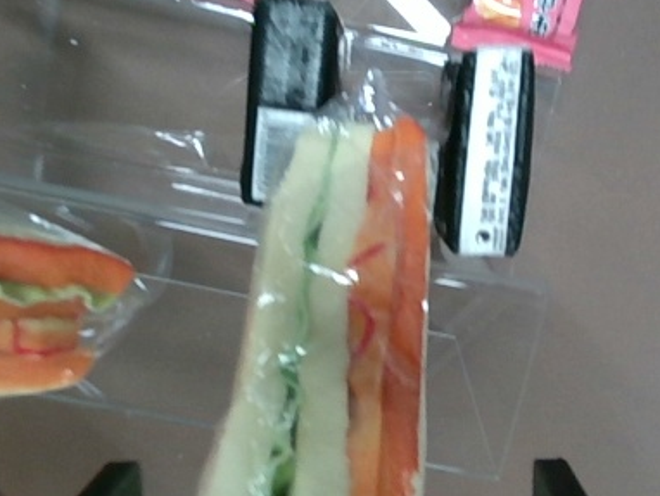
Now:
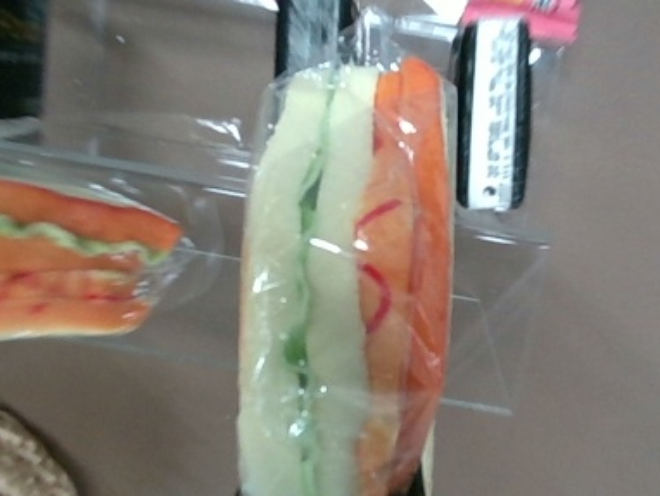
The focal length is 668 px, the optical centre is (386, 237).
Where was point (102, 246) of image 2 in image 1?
[39, 293]
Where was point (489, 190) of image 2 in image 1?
[483, 235]
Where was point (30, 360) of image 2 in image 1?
out of view
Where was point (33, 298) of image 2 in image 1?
out of view
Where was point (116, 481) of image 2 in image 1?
out of view
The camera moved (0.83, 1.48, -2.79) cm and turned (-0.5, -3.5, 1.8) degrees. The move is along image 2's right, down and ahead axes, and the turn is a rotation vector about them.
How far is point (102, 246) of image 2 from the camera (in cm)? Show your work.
Match in image 1: (39, 293)
Lens distortion: small
Corrected for the turn = (39, 293) rotated by (0.5, 3.5, -1.8) degrees = (91, 296)
Disparity in y = 296 - 246 = 50 px
Pixels from centre = 296 - 237 = 59 px
Depth = (focal length * move down - pixels from centre * move ahead) / disparity = (668 * 1.48 - 59 * (-2.79)) / 50 = (988.64 - (-164.61)) / 50 = 1153.25 / 50 = 23.1 cm
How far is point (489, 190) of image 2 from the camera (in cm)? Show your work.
Match in image 1: (483, 235)
Lens distortion: small
Corrected for the turn = (483, 235) rotated by (0.5, 3.5, -1.8) degrees = (525, 225)
Disparity in x = 525 - 489 = 36 px
Pixels from centre = 525 - 386 = 139 px
Depth = (focal length * move right - pixels from centre * move ahead) / disparity = (668 * 0.83 - 139 * (-2.79)) / 36 = (554.44 - (-387.81)) / 36 = 942.25 / 36 = 26.2 cm
